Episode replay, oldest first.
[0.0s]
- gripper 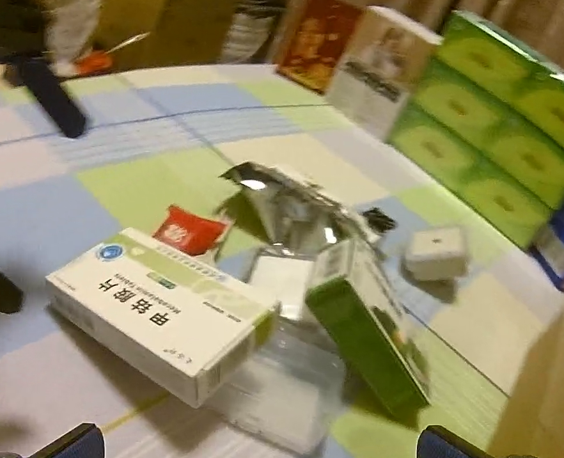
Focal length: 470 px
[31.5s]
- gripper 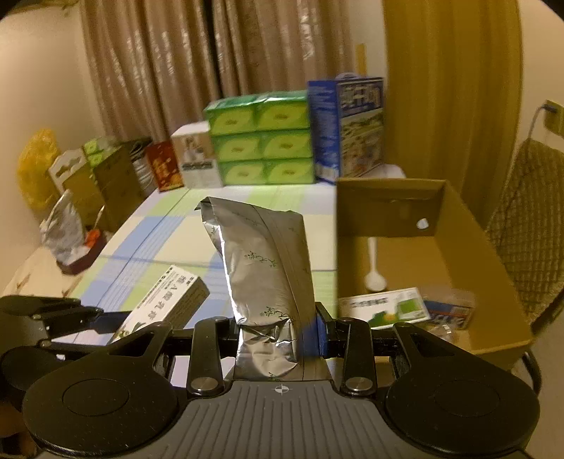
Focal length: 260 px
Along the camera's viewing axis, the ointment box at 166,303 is 20cm out.
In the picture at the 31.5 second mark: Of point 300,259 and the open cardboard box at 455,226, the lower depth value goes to point 300,259.
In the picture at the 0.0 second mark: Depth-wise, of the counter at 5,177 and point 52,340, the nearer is point 52,340.
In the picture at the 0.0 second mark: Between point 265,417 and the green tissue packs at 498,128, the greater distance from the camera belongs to the green tissue packs at 498,128.
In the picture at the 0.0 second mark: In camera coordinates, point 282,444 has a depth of 25cm.
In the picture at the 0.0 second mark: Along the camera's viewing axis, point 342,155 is 63cm out.
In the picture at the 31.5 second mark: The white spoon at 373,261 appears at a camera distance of 45cm.
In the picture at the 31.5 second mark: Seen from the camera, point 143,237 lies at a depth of 61cm.
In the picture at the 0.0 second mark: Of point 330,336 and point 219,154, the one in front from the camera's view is point 330,336.
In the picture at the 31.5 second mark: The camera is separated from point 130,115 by 155cm.
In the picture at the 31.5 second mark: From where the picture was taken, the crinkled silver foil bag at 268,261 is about 11cm away.
